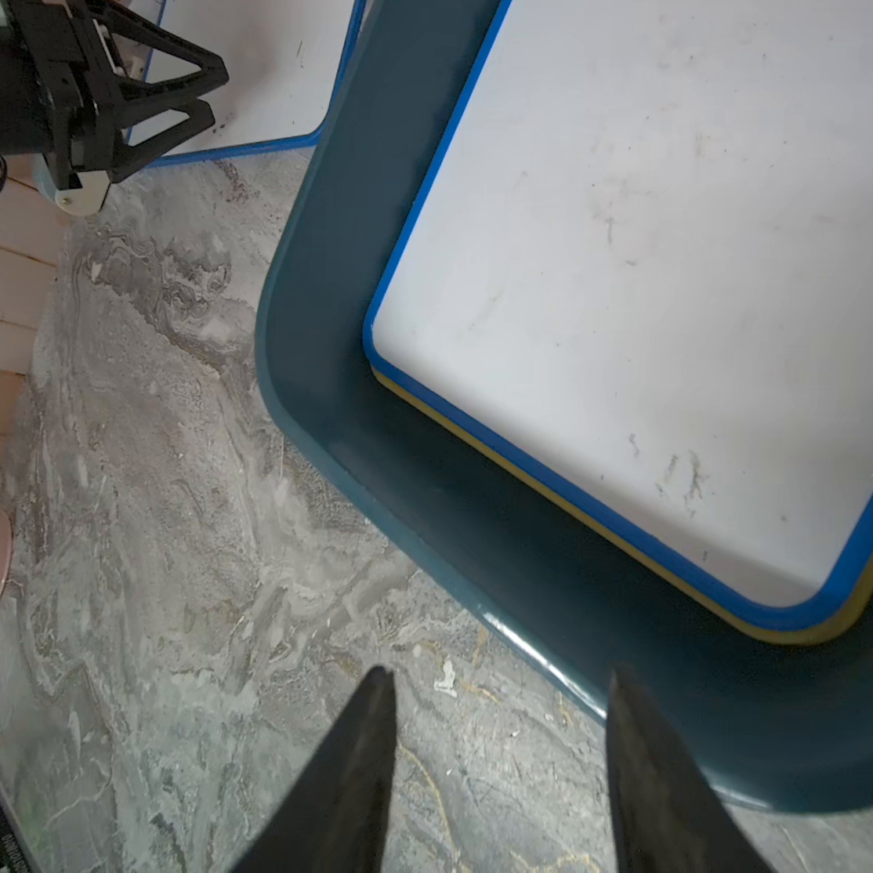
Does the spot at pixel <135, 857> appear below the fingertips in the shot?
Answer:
Yes.
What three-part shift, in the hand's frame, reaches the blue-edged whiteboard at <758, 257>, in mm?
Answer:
78 millimeters right, 51 millimeters up, 103 millimeters forward.
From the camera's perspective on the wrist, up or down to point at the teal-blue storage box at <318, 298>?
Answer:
Up.
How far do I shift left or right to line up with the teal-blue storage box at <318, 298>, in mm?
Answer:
84 millimeters left.
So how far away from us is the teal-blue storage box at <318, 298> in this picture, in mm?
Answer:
Roughly 232 millimeters.
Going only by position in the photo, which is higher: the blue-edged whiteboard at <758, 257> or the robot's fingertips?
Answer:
The blue-edged whiteboard at <758, 257>.
